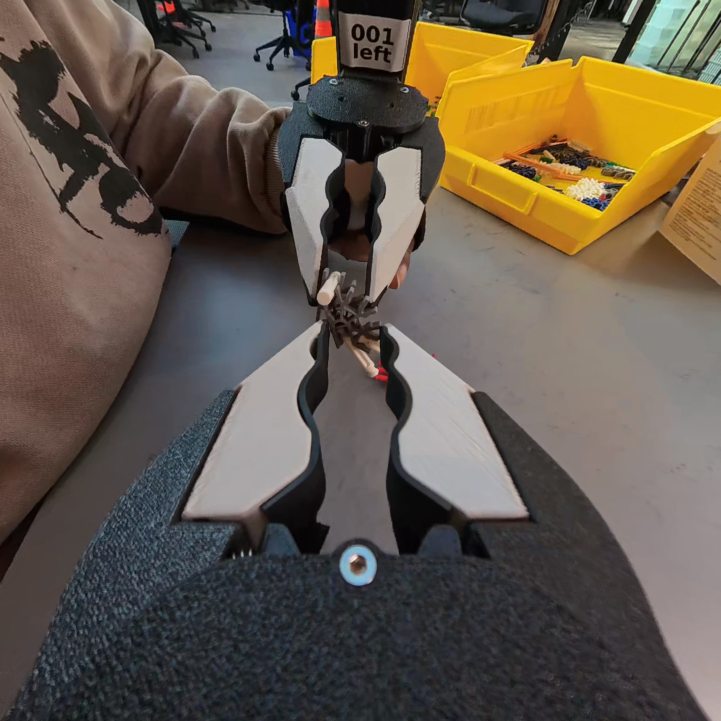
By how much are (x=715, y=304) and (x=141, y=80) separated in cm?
55.6

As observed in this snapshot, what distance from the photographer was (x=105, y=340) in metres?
0.202

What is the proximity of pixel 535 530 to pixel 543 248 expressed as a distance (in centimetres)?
35.5

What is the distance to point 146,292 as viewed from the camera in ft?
0.794

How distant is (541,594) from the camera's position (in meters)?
0.049

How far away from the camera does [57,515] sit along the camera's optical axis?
0.167 m

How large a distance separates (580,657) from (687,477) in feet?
0.759

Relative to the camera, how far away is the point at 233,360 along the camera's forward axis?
0.233 metres

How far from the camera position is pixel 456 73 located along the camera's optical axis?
36.6 centimetres

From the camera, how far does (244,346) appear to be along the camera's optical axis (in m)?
0.242

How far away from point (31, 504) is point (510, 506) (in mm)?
227

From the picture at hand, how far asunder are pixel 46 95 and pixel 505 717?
0.339 m

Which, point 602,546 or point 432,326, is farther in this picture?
point 432,326

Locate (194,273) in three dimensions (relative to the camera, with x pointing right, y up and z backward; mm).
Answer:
(-151, 79, -290)

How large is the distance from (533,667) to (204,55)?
16.150 ft

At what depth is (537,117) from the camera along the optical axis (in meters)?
0.456

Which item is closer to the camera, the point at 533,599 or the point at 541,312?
the point at 533,599

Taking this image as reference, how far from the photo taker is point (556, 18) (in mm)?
2942

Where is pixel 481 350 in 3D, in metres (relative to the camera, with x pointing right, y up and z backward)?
(0.094, 0.008, -0.251)

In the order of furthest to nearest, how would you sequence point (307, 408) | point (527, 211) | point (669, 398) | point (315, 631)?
point (527, 211) → point (669, 398) → point (307, 408) → point (315, 631)

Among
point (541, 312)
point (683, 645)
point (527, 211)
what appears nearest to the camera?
point (683, 645)

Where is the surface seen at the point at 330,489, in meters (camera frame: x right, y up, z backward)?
(-0.017, -0.073, -0.183)

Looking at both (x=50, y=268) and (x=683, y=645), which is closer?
(x=683, y=645)
